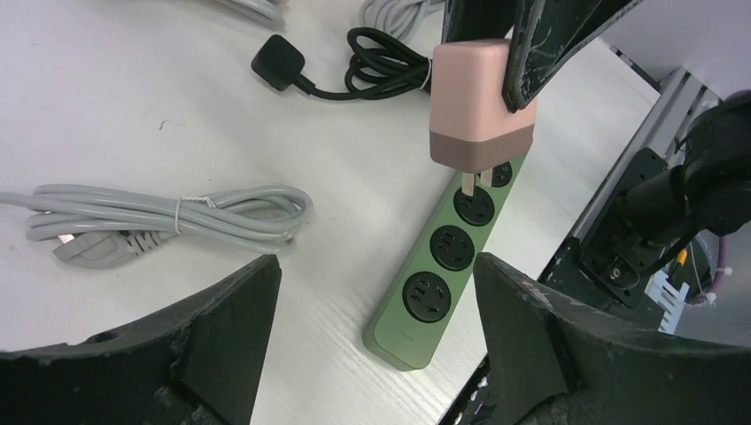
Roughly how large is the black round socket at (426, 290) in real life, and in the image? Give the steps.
Real size ≈ 3.5 cm
Edges: (426, 272), (426, 322)
Size in pixels = 322 - 272 = 50 px
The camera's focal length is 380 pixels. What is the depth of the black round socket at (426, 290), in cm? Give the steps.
Depth = focal length · real size / size in pixels = 380 · 3.5 / 50 = 26.6 cm
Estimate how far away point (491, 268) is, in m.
0.125
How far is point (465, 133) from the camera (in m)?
0.137
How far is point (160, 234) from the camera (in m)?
0.251
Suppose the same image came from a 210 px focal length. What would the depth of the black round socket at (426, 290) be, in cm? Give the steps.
Depth = focal length · real size / size in pixels = 210 · 3.5 / 50 = 14.7 cm
